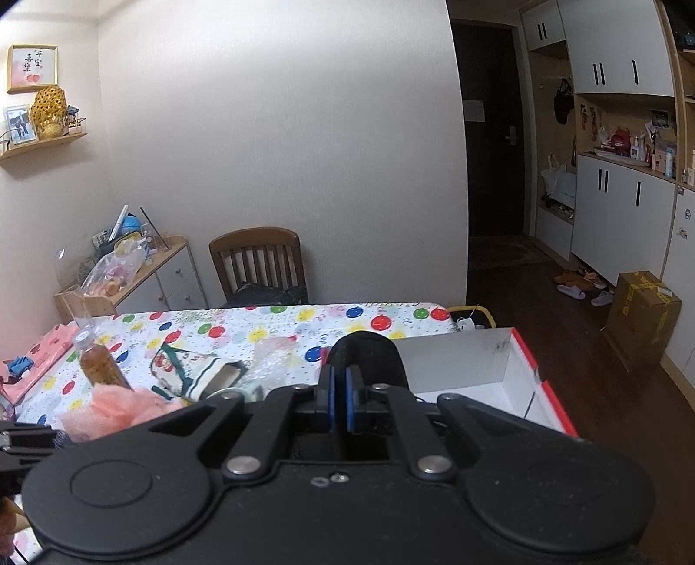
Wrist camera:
Question: which is nearer, pixel column 255, row 231 or the pouf seen at column 117, row 411
Answer: The pouf seen at column 117, row 411, I think.

Question: Report the depth value at the wooden chair seen at column 259, row 265.
Answer: I'd estimate 1.439 meters.

Question: Find the depth of pixel column 126, row 419.
Answer: The camera is 0.203 meters from pixel column 126, row 419.

Question: Determine whether pixel column 603, row 325 is positioned farther from the camera than pixel column 153, row 288.
Answer: yes

Question: If I'm looking through this camera, how far away is pixel column 214, row 110?
Answer: Somewhere near 1.118 meters.

Question: From this vantage point, how far off is pixel column 440, row 97?
Answer: Close to 1.067 meters.

Question: Say the depth of pixel column 104, row 160.
Answer: About 1.149 meters from the camera.

